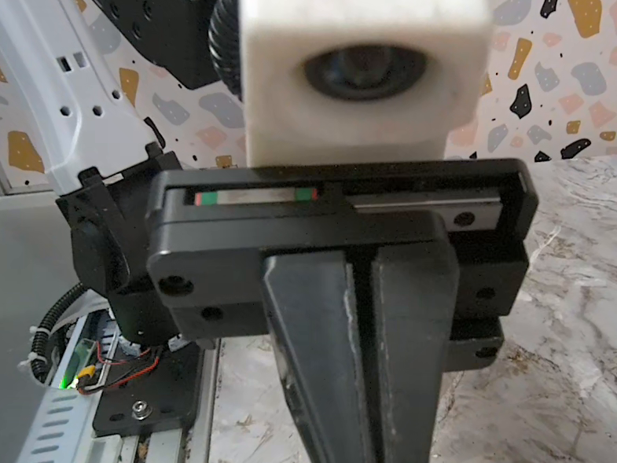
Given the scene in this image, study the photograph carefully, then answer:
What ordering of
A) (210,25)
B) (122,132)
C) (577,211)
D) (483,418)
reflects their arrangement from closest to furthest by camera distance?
1. (210,25)
2. (483,418)
3. (122,132)
4. (577,211)

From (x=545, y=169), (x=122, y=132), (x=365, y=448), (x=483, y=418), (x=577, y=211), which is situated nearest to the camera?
(x=365, y=448)

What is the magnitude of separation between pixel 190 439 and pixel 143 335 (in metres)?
0.096

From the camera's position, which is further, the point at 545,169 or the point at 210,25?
the point at 545,169

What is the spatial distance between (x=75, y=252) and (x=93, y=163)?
0.065 meters

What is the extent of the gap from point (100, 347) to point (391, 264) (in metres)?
0.407

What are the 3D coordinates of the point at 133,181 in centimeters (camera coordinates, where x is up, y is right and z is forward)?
(2.9, -11.6, 39.4)

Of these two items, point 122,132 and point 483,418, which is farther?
point 122,132

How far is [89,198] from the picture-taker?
1.240 ft

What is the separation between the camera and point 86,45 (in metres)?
0.380

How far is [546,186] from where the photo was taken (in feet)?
2.070

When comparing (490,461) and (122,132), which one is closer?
(490,461)

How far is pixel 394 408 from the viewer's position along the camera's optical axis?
0.109 metres

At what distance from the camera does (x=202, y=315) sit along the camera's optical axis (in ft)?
0.500

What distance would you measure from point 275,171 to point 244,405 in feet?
1.010

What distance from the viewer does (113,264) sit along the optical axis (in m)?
0.409

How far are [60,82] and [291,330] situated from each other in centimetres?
30.9

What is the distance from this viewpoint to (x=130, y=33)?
0.799 ft

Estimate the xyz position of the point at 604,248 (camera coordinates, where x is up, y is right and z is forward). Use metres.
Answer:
(-0.015, 0.314, 0.518)

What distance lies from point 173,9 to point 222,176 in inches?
4.22

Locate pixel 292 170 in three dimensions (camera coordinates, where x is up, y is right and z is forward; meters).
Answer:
(0.014, -0.003, 0.138)

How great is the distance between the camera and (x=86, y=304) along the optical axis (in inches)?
20.45

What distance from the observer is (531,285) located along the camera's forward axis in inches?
18.92
